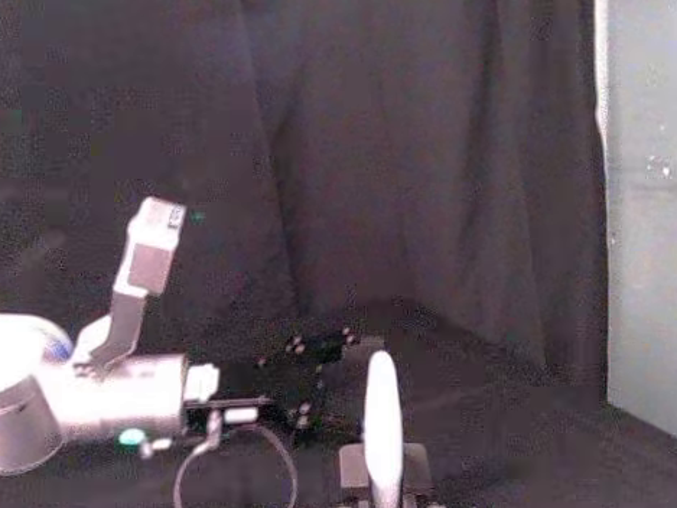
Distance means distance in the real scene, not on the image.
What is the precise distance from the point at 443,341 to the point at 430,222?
0.740 feet

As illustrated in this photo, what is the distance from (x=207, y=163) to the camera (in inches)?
31.71

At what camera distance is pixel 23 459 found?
0.381 m

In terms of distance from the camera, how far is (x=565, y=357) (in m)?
0.926

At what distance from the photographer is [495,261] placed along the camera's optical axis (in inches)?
36.11

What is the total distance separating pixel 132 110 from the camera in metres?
0.760

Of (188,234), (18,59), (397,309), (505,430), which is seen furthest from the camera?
(397,309)

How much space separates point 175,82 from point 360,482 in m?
0.724

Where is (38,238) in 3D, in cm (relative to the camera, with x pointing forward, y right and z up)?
(77.0, -40.7, 2.1)

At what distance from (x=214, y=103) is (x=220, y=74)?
40mm

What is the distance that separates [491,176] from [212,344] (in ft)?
1.623

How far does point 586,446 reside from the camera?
1.608 ft

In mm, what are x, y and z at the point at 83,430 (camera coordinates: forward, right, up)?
(385, -173, -120)

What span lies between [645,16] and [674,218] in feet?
0.912

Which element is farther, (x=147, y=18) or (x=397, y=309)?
(x=397, y=309)

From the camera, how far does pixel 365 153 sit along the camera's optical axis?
0.860m

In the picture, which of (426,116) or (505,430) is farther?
(426,116)

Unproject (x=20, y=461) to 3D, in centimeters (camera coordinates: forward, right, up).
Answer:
(38.1, -21.3, -13.9)

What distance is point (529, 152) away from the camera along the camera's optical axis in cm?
86.5

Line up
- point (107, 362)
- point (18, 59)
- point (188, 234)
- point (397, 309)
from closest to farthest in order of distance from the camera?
point (107, 362) < point (18, 59) < point (188, 234) < point (397, 309)

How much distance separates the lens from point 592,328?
0.895 meters

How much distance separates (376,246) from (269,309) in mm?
196

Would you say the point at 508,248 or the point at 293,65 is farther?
the point at 508,248
